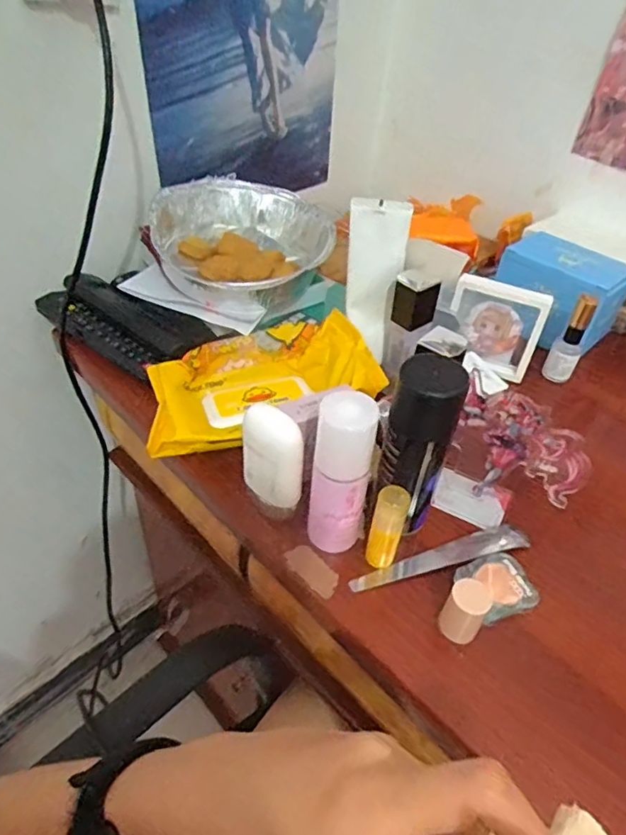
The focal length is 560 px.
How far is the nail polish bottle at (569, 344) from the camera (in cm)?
54.8
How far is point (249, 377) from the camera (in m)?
0.473
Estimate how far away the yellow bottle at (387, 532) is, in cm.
38.6
